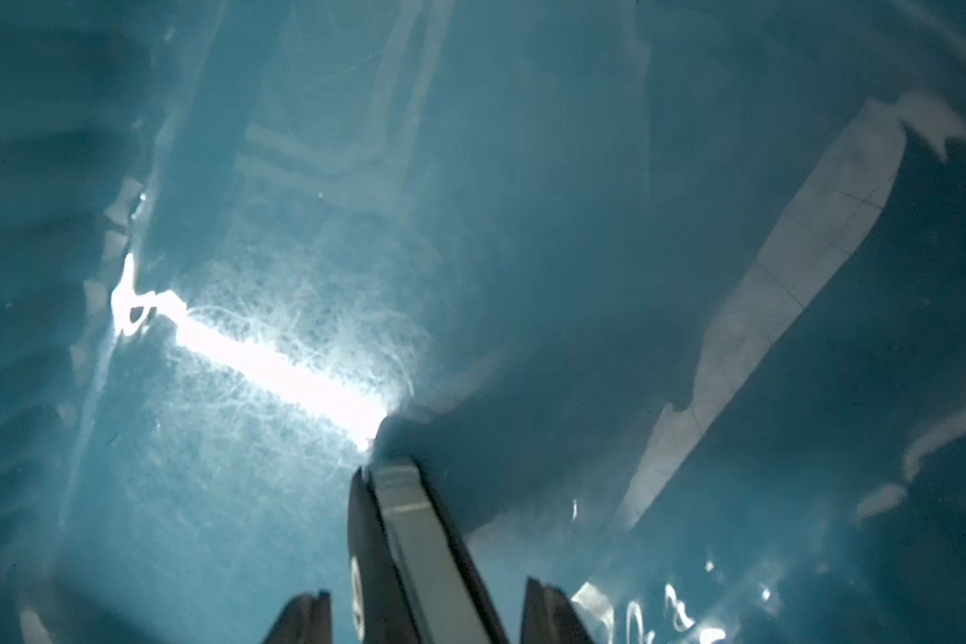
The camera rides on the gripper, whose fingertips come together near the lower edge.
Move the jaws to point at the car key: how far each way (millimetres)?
right 1 mm, then up 10 mm
